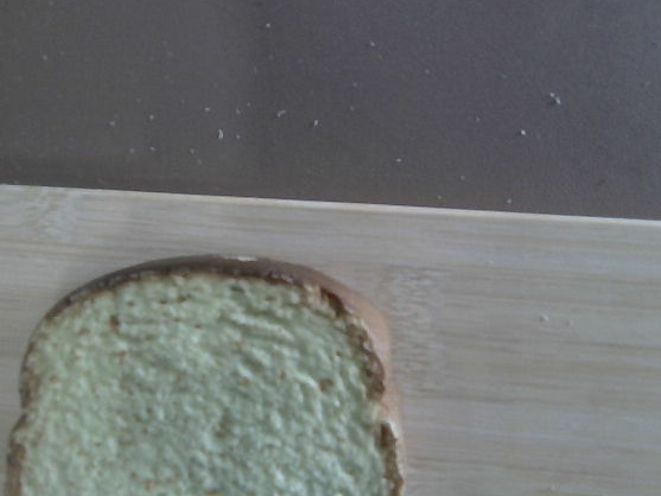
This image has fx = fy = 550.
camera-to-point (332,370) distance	15 cm
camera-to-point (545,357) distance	16 cm
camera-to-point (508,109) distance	17 cm
